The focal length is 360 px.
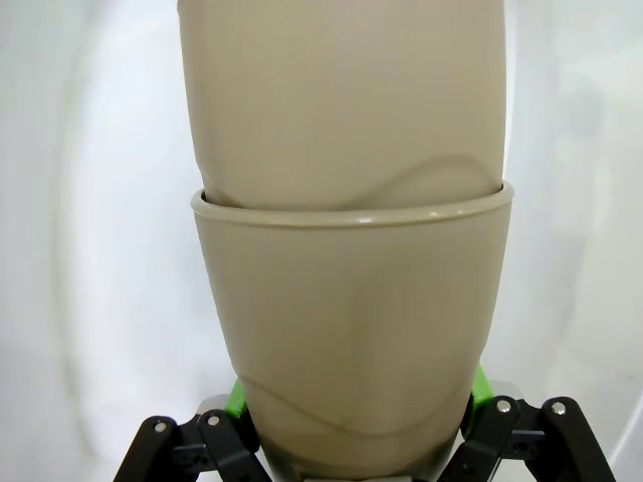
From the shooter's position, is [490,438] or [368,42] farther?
[490,438]

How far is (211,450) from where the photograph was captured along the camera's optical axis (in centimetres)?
8.2

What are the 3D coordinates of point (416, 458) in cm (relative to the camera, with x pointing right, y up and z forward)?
(2.7, -6.0, 8.8)

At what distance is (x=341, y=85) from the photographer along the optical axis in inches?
2.08

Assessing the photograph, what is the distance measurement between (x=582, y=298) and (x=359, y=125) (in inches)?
10.78

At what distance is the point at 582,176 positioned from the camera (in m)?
0.22

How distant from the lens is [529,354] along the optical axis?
0.24 m

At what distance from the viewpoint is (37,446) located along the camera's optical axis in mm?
219

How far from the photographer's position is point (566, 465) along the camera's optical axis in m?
0.07

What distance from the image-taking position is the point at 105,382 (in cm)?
22.9

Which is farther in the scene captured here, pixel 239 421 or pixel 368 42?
pixel 239 421

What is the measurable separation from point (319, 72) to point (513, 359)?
0.27 meters

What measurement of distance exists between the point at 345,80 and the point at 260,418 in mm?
82

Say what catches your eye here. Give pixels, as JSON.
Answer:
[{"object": "tan bottom cup", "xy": [352, 332]}]

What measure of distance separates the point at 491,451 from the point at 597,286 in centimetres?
23.8

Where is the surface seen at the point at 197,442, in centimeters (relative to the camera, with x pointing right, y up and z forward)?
(-3.5, -5.4, 8.7)

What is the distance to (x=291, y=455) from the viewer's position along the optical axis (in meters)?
0.09

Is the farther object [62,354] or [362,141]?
[62,354]
